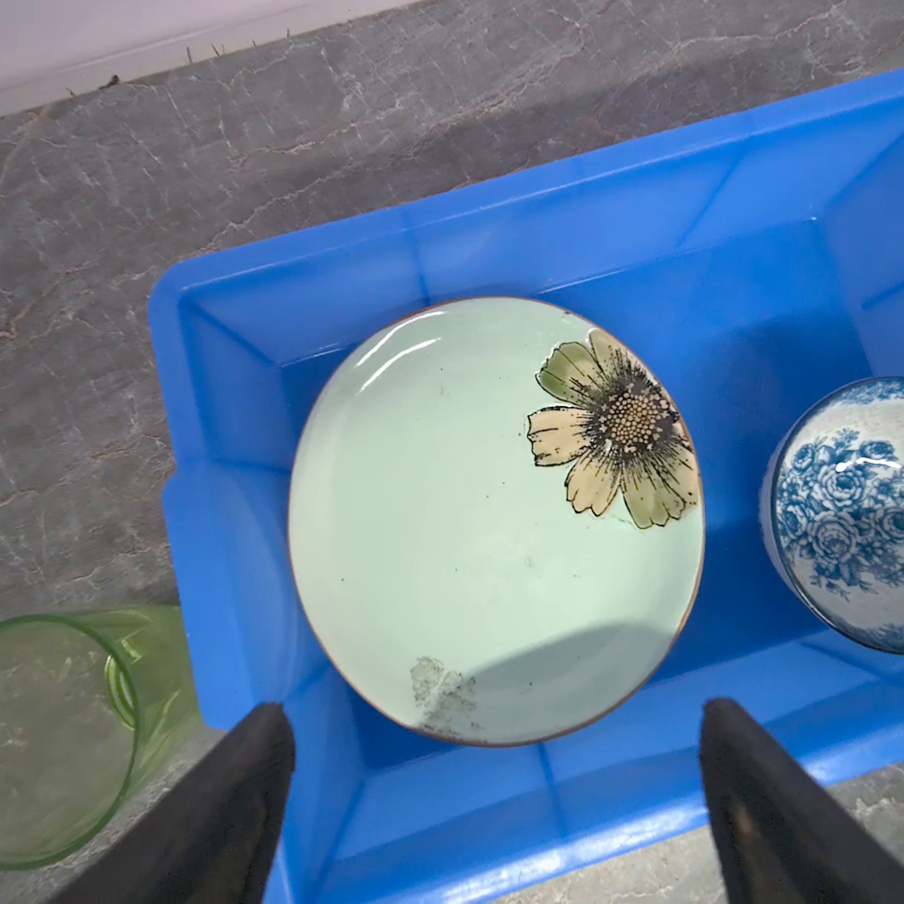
If the blue floral bowl at 894,517 were slid sideways to the nearer side edge of the photo, which edge would it reach, left or right? Right.
To centre the green tumbler by trimming the frame, which side should I trim, right or left? Right.
